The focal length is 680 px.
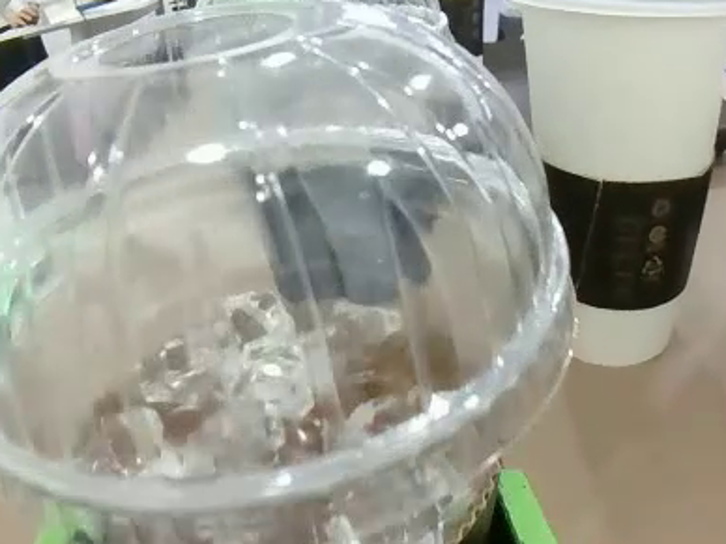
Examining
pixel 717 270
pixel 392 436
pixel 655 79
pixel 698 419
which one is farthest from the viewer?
pixel 717 270

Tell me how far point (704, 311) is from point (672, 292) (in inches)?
2.48

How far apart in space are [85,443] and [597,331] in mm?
245

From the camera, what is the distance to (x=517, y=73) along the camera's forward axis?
0.663m

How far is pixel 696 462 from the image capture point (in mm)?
229

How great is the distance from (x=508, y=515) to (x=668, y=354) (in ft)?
0.636

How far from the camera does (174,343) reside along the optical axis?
2.55 inches

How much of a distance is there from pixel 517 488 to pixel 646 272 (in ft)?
0.490

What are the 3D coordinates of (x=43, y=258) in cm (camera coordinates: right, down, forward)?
(-3.3, -0.1, 6.5)

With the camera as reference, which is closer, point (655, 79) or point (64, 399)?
point (64, 399)

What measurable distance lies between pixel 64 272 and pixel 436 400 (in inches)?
1.56

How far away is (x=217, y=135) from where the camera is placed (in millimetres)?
65

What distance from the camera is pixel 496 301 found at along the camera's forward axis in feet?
0.232

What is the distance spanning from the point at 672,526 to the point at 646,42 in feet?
0.536

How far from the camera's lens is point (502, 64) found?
0.672 metres

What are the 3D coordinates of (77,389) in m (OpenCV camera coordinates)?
(-0.029, 0.012, 0.065)

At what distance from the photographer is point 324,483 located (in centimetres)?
6.2

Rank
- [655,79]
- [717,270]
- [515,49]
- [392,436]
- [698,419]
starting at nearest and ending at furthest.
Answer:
1. [392,436]
2. [655,79]
3. [698,419]
4. [717,270]
5. [515,49]

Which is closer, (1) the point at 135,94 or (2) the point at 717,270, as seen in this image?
(1) the point at 135,94

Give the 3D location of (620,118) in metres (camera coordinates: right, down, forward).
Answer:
(0.088, -0.053, 0.218)

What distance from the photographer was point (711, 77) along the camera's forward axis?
209mm

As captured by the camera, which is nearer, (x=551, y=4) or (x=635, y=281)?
(x=551, y=4)

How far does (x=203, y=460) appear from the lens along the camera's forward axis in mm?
63
